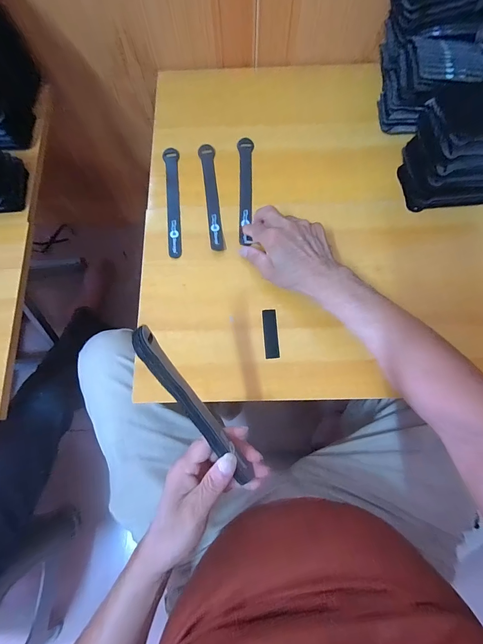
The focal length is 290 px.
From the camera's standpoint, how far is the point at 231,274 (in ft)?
1.42

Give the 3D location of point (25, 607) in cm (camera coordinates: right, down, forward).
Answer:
(-46.3, 61.2, 62.2)

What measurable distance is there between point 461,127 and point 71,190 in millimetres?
898

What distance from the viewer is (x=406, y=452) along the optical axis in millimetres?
441

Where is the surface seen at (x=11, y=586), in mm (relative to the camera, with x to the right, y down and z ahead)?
(-463, 532, 585)

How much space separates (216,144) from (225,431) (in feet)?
1.48

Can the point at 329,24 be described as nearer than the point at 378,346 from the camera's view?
No

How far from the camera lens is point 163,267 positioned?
1.433ft

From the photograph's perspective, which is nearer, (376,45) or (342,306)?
(342,306)

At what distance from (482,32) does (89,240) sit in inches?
37.62

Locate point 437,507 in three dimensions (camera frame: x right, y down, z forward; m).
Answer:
(0.264, 0.250, 0.391)

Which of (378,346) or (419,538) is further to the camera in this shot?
(419,538)

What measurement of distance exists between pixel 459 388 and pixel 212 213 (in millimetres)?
391

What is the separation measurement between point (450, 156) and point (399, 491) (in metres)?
0.46

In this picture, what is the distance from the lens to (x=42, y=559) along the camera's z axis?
0.66m

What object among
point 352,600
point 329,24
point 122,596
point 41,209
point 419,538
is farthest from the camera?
point 41,209

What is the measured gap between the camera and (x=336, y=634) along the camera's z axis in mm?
222

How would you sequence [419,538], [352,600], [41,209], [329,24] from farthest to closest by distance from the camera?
1. [41,209]
2. [329,24]
3. [419,538]
4. [352,600]

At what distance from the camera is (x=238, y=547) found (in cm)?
32.8

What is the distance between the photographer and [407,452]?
441 millimetres

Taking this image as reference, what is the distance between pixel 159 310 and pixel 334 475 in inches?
14.71

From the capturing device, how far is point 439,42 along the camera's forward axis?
396 mm

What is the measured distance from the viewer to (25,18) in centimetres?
48.0
